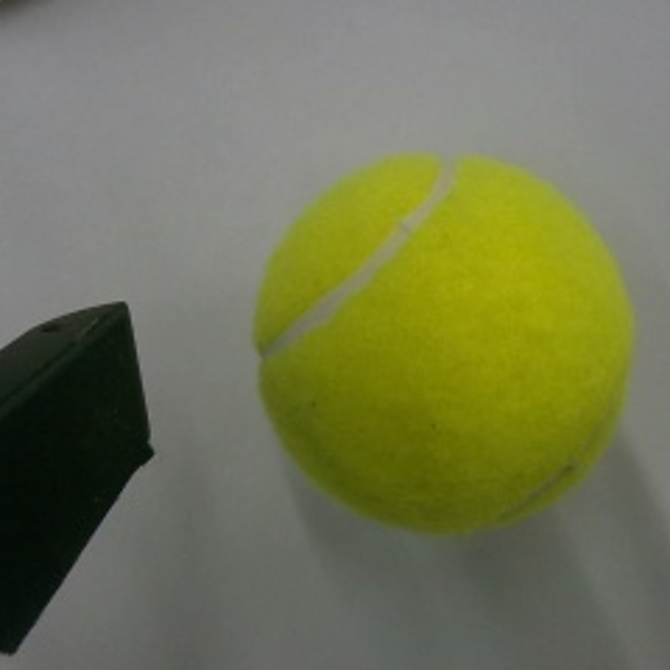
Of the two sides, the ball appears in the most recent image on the right.
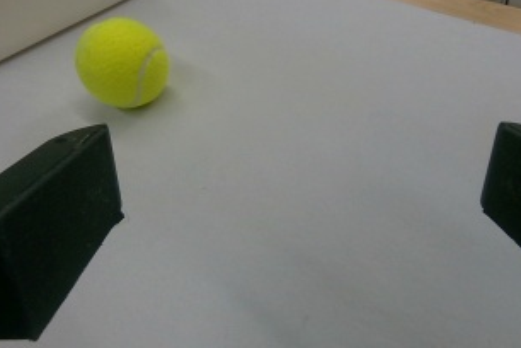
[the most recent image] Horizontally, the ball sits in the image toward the left.
